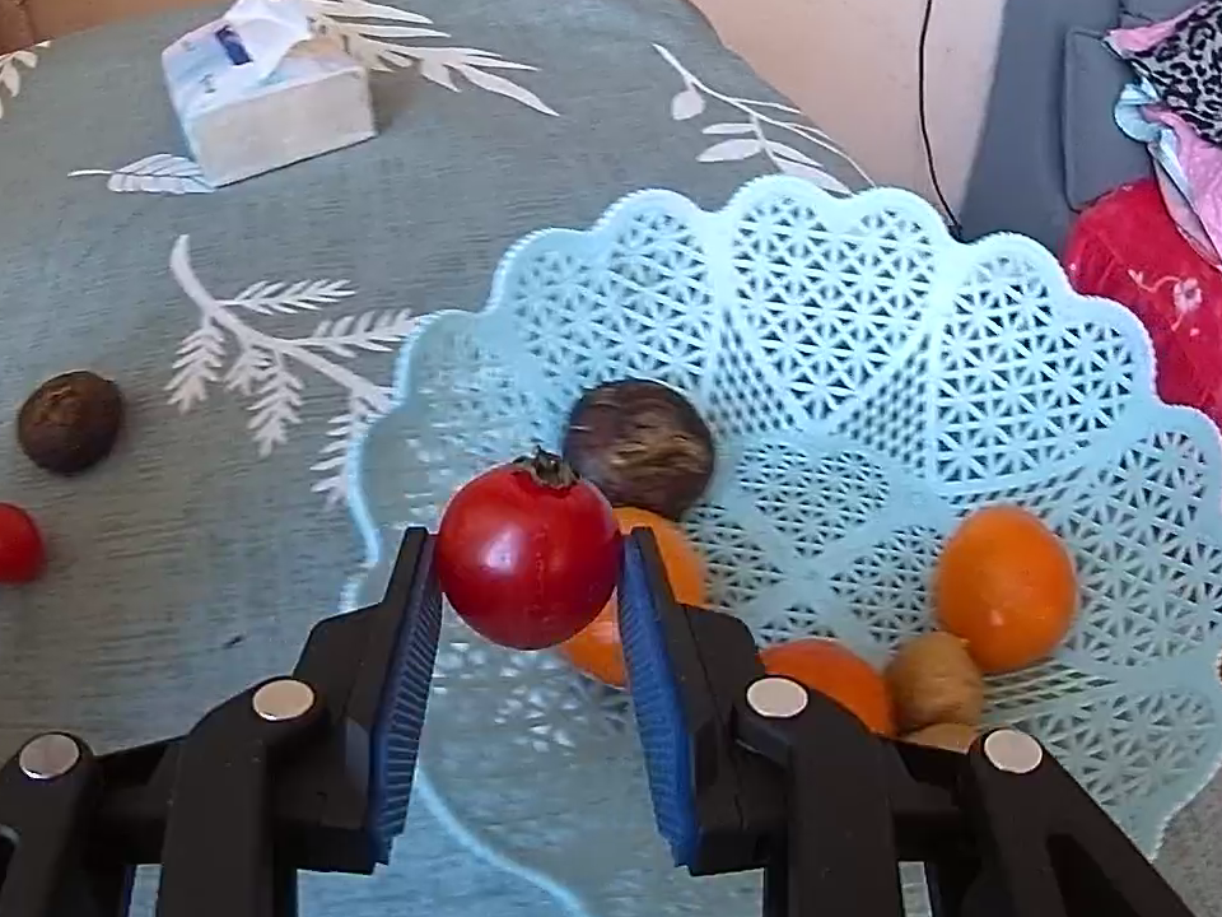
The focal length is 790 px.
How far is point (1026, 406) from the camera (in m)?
0.199
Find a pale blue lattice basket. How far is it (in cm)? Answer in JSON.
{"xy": [881, 376], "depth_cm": 22.9}
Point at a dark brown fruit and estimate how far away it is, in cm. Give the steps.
Location: (640, 438)
Edges: (566, 426), (713, 463)
Size in pixels = √((713 − 566)² + (463 − 426)²) = 152 px
True size ≈ 4.1 cm
Distance = focal length × true size ÷ size in pixels = 790 × 4.1 ÷ 152 = 21.3 cm
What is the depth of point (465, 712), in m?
0.178
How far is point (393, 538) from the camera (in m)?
0.167
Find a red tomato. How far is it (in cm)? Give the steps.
Location: (527, 559)
Edges: (459, 612), (598, 490)
Size in pixels = √((598 − 459)² + (612 − 490)²) = 185 px
True size ≈ 2.8 cm
Distance = focal length × true size ÷ size in pixels = 790 × 2.8 ÷ 185 = 12.0 cm
